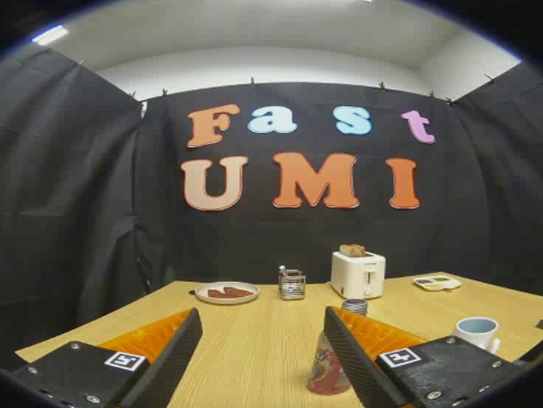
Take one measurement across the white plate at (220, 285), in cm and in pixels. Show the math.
Real size ≈ 21.1 cm
Edge pixels: (194, 292), (259, 292)
Size in pixels = 259 − 194 = 65 px
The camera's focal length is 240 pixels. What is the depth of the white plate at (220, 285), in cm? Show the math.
Distance from the camera = focal length × real size / size in pixels = 240 × 21.1 / 65 = 77.9 cm
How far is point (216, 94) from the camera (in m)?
0.97
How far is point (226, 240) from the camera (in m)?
0.92
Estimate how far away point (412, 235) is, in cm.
83.5
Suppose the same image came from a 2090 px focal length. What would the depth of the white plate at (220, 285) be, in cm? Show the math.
Distance from the camera = focal length × real size / size in pixels = 2090 × 21.1 / 65 = 678.4 cm
